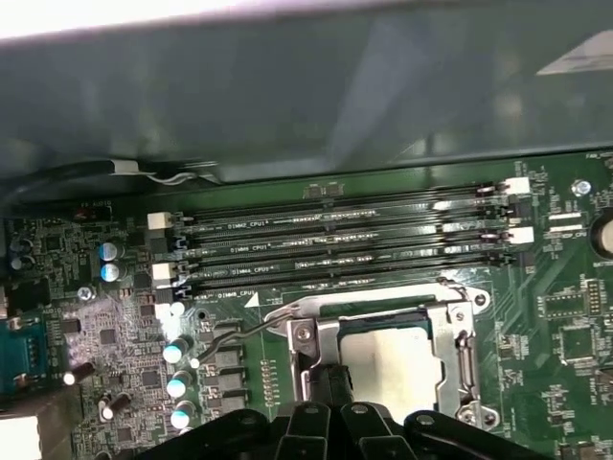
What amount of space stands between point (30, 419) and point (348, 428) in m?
0.12

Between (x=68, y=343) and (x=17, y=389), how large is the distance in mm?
25

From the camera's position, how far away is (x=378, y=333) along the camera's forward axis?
0.17 meters

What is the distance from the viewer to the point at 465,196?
6.71 inches

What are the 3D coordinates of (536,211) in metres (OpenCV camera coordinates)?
(0.108, -0.011, 0.175)

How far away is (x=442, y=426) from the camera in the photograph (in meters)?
0.10

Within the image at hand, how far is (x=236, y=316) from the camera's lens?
0.17 metres

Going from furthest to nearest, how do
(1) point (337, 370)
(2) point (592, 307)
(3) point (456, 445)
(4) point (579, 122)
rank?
(2) point (592, 307), (1) point (337, 370), (4) point (579, 122), (3) point (456, 445)

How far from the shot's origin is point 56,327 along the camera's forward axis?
6.68 inches

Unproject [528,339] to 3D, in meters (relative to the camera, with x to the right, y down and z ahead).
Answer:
(0.104, 0.049, 0.176)

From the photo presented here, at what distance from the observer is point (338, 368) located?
0.15 metres

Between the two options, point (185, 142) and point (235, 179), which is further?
point (235, 179)

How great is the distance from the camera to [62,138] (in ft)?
0.29

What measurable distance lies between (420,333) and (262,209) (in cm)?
8.9

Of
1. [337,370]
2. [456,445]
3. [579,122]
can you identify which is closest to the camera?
[456,445]

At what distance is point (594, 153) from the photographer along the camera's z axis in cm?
17.5

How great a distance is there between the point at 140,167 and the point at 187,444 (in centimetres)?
8.8

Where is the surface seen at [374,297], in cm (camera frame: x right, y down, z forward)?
(3.1, 2.8, 17.2)

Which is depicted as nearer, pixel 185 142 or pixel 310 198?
pixel 185 142

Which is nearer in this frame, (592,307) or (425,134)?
(425,134)

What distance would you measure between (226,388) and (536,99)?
0.15m

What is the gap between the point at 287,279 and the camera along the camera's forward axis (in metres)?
0.17

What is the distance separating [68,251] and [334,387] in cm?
13.1
